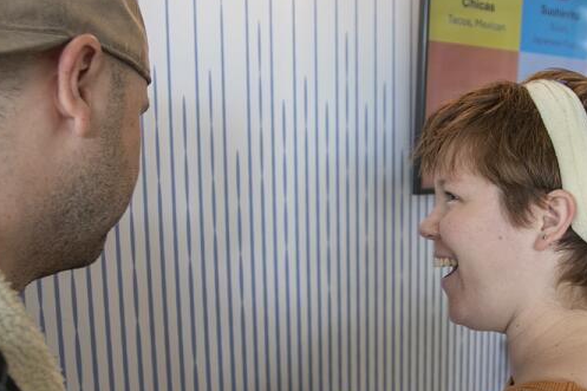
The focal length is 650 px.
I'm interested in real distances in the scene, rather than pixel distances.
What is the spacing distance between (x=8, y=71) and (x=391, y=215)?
3.69 feet

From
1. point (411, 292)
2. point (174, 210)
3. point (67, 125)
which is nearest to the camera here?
point (67, 125)

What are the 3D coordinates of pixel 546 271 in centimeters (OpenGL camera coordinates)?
(31, -9, -76)

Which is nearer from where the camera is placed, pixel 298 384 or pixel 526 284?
pixel 526 284

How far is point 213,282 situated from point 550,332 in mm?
731

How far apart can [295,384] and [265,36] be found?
75 centimetres

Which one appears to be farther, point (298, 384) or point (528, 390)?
point (298, 384)

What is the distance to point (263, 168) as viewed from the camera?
4.44 ft

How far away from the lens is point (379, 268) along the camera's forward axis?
5.10 feet

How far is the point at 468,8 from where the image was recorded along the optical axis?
4.99 feet

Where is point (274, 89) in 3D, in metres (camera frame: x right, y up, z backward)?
(-0.03, 0.21, -1.35)

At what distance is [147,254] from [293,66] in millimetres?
486

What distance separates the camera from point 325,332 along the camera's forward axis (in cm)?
147

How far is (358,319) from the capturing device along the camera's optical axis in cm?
152

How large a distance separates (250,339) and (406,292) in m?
0.45

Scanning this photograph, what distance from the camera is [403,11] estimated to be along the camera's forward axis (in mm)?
1527

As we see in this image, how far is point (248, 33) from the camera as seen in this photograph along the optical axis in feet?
4.29

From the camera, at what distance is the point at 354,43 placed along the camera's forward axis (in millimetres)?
1458

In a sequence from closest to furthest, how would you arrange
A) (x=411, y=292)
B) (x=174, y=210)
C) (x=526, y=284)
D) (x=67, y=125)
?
(x=67, y=125), (x=526, y=284), (x=174, y=210), (x=411, y=292)

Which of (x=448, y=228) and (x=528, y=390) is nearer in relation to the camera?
(x=528, y=390)

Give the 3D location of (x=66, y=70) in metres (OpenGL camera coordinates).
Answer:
(-0.18, 0.10, -0.57)

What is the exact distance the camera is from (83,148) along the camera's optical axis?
1.97ft

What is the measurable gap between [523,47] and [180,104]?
93cm
